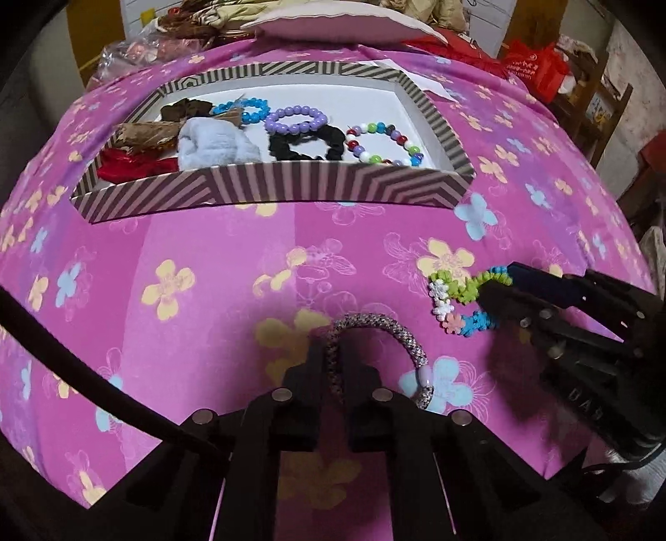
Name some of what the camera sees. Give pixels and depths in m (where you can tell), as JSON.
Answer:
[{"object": "striped box", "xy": [271, 187], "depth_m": 0.155}, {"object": "black scrunchie", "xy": [306, 144], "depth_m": 0.201}, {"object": "sparkly silver bangle", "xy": [400, 337]}, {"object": "multicoloured bead bracelet", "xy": [385, 144]}, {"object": "purple bead bracelet", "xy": [296, 119]}]

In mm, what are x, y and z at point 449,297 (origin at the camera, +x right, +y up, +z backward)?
(72, -11, -146)

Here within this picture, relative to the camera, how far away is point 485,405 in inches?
4.76

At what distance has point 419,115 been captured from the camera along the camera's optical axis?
22.2 centimetres

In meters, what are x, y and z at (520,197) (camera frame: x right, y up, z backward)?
(0.196, 0.086, -0.206)

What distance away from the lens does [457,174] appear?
147mm

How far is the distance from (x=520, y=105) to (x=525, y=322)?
64.8cm

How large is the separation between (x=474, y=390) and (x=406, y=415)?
0.289ft

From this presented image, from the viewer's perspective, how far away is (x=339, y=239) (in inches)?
6.39

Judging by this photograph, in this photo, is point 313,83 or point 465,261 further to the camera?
point 313,83

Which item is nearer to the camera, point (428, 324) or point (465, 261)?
point (428, 324)

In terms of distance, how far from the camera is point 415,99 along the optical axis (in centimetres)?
22.7

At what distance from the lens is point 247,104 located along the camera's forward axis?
23.1cm

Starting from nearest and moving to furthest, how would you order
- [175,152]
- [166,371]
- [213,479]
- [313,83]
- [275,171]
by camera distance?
[213,479], [166,371], [275,171], [175,152], [313,83]

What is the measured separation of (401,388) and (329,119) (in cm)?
24.6

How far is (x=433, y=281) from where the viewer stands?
15.2 centimetres

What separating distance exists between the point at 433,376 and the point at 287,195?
144 millimetres

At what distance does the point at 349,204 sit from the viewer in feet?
0.578
